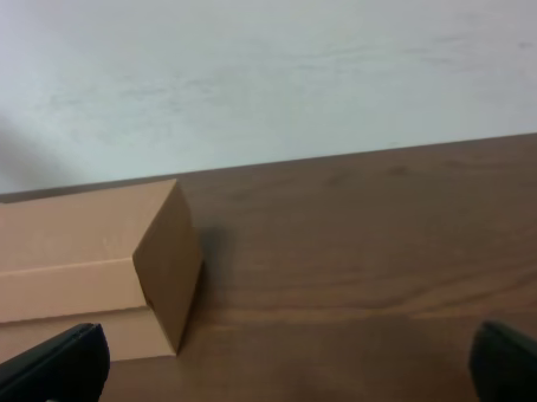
Report fingertip-to-box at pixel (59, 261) range.
Answer:
23.2 cm.
